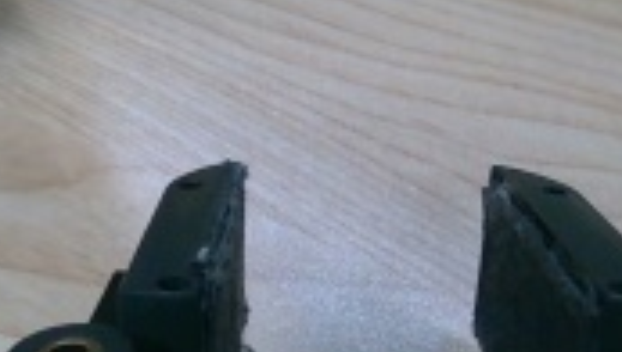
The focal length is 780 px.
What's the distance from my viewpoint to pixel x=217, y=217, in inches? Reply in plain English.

The camera sees pixel x=217, y=217 at a depth of 3.5 in.

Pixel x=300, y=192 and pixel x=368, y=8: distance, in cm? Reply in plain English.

Measured in 3D, the distance from pixel x=300, y=192 to pixel x=368, y=8 is 4.6 cm.

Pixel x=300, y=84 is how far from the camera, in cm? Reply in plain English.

The camera is separated from pixel x=300, y=84 by 15.0 cm.

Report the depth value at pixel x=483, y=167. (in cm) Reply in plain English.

From where the picture was taken, pixel x=483, y=167 is about 13.7 cm away.

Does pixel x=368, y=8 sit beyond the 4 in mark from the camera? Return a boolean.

True

